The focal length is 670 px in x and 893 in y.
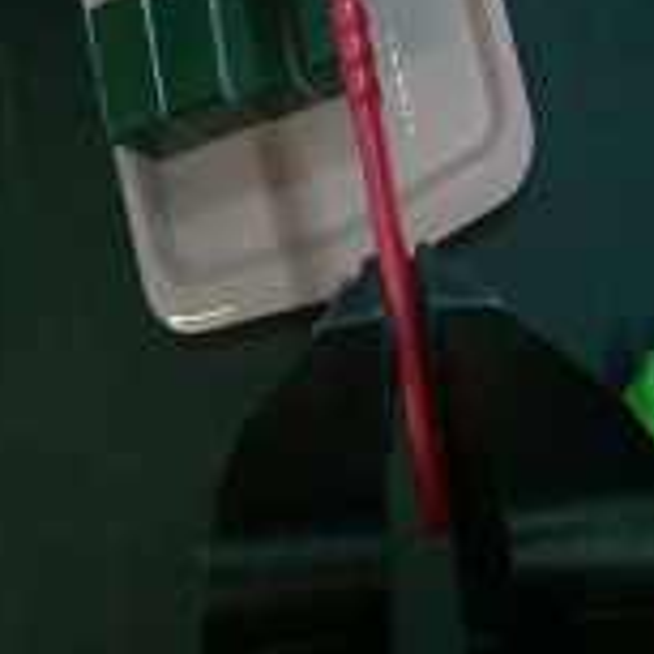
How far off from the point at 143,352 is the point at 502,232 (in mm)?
147

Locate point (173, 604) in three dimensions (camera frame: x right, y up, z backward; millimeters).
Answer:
(-59, -80, -274)

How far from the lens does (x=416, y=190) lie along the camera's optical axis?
25.2cm

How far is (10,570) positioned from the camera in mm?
287

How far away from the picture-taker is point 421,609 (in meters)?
0.256

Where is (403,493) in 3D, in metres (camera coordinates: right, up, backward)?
(0.030, -0.047, -0.258)

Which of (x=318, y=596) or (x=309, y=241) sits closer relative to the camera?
(x=318, y=596)

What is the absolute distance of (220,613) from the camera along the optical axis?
2.96 inches

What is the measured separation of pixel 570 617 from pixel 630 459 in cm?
1.5

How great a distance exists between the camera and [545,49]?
24.8 centimetres

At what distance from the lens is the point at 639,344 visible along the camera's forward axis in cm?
24.0

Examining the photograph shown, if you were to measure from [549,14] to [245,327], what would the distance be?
15.0 cm

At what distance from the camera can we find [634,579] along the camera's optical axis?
0.072m

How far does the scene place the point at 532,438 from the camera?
0.265ft

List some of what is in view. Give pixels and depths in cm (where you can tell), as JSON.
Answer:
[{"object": "knife", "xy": [356, 57]}, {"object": "sushi roll", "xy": [203, 44], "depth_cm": 22.8}]

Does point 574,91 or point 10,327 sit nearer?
point 574,91

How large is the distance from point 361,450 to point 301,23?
16.9 cm

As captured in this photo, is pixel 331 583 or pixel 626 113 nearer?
pixel 331 583
